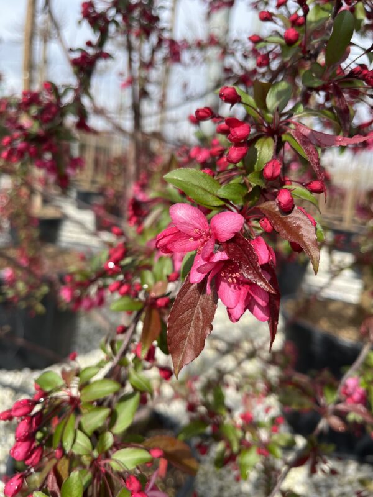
* **estimated depth of the green leaf at (196, 186):** 28.3 centimetres
* **d_depth(the surface at (299, 54), the flower petal at (188, 219)):** 8.9 centimetres
* **lens-to-reddish-purple leaf at (189, 322) distance:** 27.3 centimetres
